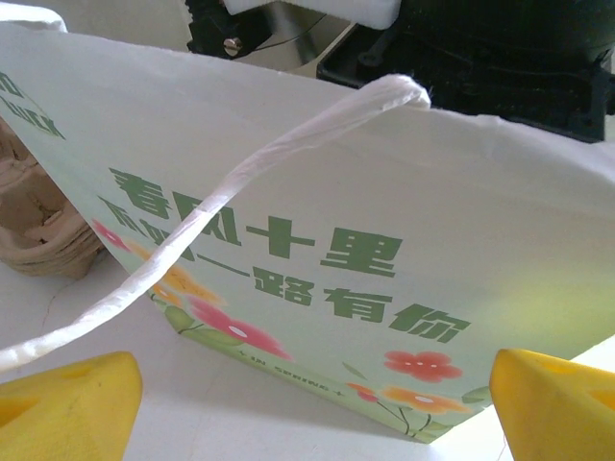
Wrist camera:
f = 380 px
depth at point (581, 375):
7 centimeters
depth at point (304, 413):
27 centimeters
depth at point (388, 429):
26 centimeters
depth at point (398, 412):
22 centimeters
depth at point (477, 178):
7 centimeters
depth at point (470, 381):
14 centimeters
